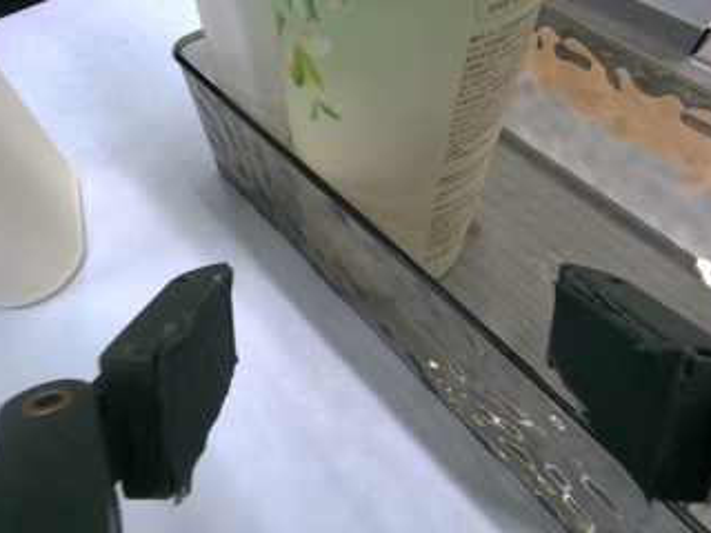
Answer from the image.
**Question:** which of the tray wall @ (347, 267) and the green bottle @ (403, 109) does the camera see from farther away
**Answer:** The tray wall is further away.

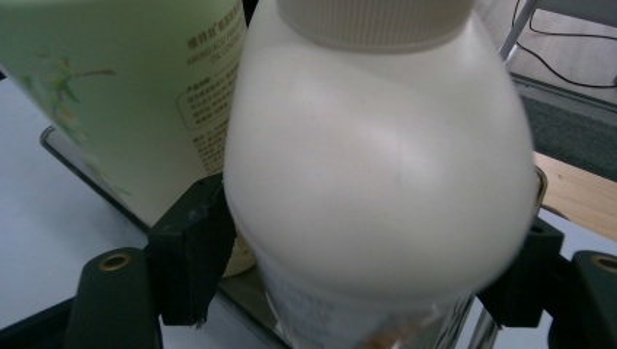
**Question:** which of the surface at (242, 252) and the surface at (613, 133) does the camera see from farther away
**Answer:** The surface at (613, 133) is further away.

